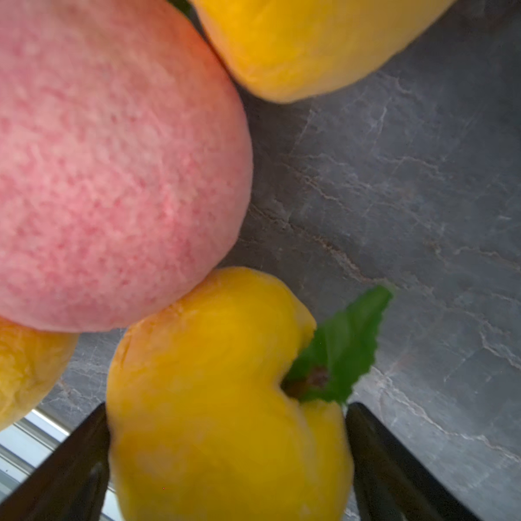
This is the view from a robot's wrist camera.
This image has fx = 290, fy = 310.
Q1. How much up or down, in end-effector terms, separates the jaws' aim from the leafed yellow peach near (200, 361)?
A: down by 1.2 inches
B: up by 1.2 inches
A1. B

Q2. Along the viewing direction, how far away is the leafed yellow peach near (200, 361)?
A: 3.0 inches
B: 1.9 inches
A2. A

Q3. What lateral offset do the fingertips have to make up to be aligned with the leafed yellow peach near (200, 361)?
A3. Left by 0.3 inches.

